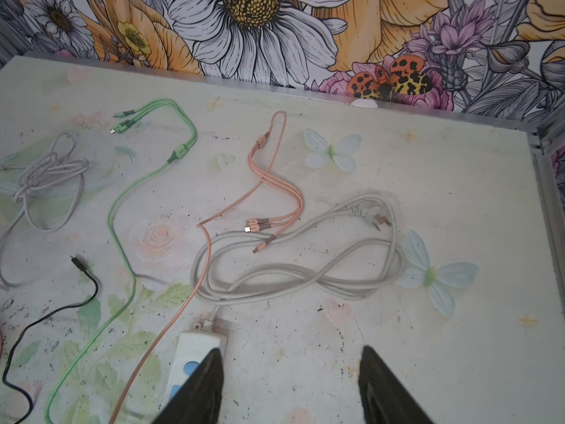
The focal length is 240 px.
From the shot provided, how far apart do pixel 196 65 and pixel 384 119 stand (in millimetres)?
417

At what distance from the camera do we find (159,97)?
510 millimetres

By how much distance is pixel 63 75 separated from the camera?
1.833ft

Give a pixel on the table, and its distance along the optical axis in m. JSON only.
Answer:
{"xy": [436, 331], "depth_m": 0.290}

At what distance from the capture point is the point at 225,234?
0.364 metres

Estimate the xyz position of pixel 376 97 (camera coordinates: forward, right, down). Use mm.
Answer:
(494, 195, -219)

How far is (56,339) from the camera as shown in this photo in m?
0.316

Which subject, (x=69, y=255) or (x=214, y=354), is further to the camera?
(x=69, y=255)

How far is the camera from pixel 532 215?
34.9 centimetres

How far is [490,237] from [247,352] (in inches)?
14.88

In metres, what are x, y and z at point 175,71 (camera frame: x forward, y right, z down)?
(0.569, -0.244, -0.298)

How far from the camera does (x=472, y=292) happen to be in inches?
12.10

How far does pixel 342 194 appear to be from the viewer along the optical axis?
383 mm

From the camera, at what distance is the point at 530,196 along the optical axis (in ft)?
1.191

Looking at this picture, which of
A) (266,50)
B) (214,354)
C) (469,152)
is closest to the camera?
(214,354)

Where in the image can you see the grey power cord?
(289, 283)

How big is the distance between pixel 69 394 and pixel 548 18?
78.1 centimetres

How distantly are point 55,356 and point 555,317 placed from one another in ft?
2.126

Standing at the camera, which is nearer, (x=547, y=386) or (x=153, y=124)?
(x=547, y=386)
